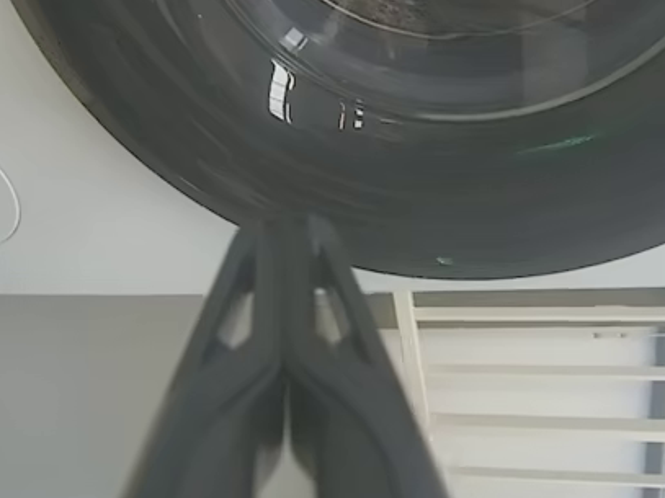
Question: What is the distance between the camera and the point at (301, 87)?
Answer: 0.452 meters

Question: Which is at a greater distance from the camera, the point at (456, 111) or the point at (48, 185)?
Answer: the point at (48, 185)

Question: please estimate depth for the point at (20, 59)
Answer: 0.477 meters

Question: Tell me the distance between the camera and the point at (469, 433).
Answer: 1.761 meters

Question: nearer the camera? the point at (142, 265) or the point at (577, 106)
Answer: the point at (577, 106)

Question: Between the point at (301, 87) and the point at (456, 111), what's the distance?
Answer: 0.090 meters

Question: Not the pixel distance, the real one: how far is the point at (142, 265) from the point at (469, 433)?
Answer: 1.301 meters

